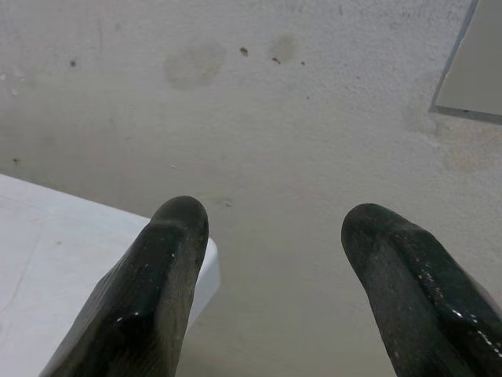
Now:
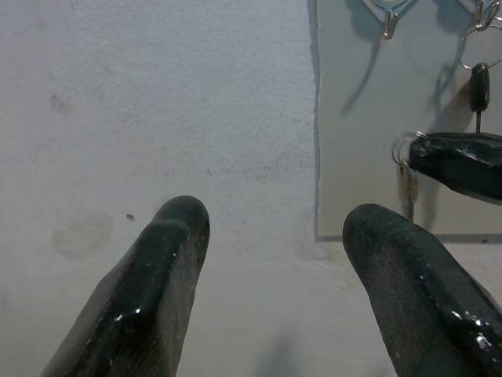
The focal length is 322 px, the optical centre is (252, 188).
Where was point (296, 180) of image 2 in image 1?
[435, 35]
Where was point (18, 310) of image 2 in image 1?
[122, 130]
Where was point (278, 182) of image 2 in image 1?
[413, 35]
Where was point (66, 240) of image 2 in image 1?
[176, 67]
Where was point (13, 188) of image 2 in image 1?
[138, 2]
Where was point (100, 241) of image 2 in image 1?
[208, 74]
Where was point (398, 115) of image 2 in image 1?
out of view
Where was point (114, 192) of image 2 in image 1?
[234, 21]
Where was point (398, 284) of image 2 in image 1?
on the gripper
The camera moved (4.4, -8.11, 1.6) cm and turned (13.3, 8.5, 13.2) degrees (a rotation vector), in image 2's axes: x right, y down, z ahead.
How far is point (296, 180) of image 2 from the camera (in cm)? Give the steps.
Same point in image 1: (435, 35)
Lens distortion: small
Corrected for the turn = (435, 35) rotated by (-13.3, -8.5, -13.2) degrees = (339, 98)
Disparity in y = 98 − 180 = -82 px
Pixels from centre = 98 − 188 = -90 px
Depth = (focal length × move down − pixels from centre × move ahead) ÷ disparity = (322 × (-8.11) − (-90) × 1.6) ÷ (-82) = (-2611.42 − (-144)) ÷ (-82) = -2467.42 ÷ (-82) = 30.1 cm
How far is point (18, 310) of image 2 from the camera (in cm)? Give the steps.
Same point in image 1: (122, 130)
Lens distortion: small
Corrected for the turn = (122, 130) rotated by (-13.3, -8.5, -13.2) degrees = (61, 243)
Disparity in y = 243 − 310 = -67 px
Pixels from centre = 243 − 188 = 55 px
Depth = (focal length × move down − pixels from centre × move ahead) ÷ disparity = (322 × (-8.11) − 55 × 1.6) ÷ (-67) = (-2611.42 − 88) ÷ (-67) = -2699.42 ÷ (-67) = 40.3 cm
